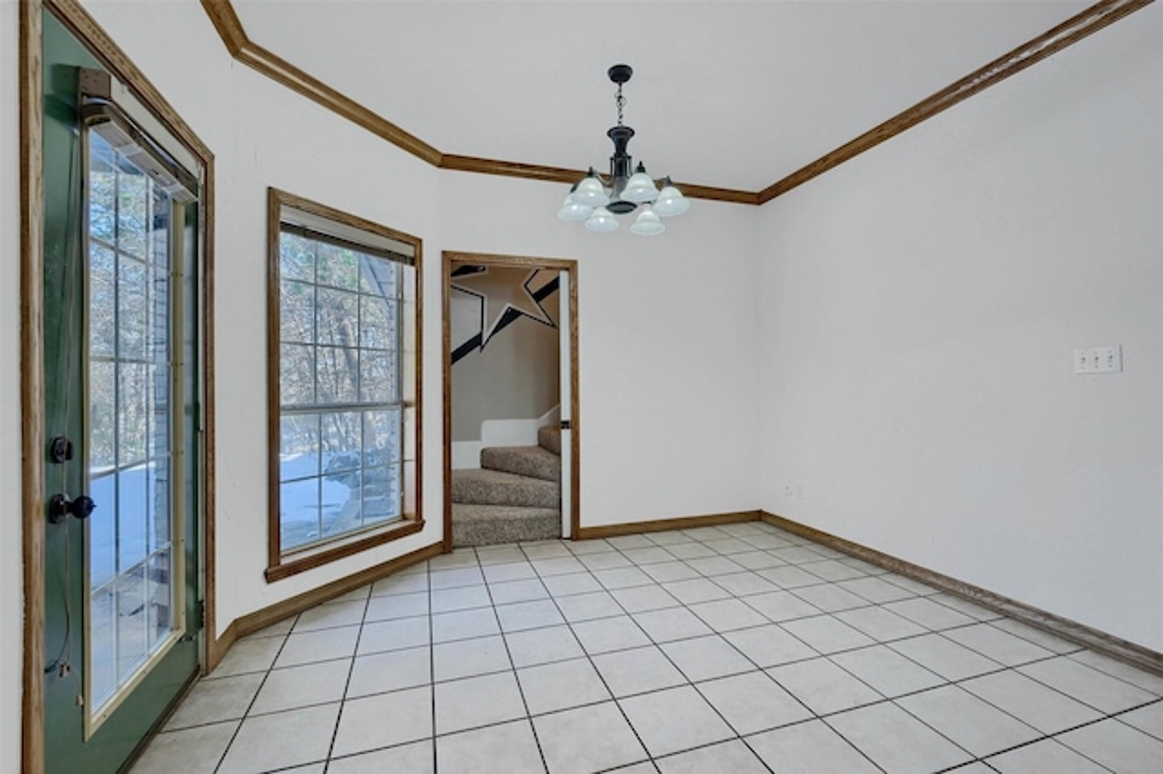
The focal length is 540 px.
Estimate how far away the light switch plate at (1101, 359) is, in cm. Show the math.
Edge pixels: (1073, 361), (1122, 358)
Real span ≈ 21.9 cm
Span in the image = √((1122 − 1073)² + (361 − 358)²) = 49 px
Depth = focal length × real span / span in the image = 540 × 21.9 / 49 = 241.3 cm
